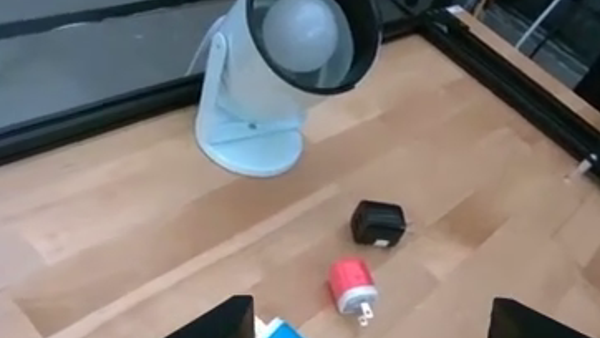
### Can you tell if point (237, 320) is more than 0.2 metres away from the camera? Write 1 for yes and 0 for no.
0

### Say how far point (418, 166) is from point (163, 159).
0.280 metres

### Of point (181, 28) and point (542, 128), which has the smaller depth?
point (542, 128)

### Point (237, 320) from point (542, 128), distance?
0.762 metres

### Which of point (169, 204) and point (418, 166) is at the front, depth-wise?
point (169, 204)

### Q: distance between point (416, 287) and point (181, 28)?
1.952 metres

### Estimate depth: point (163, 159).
0.481 metres

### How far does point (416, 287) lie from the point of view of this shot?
0.472 metres

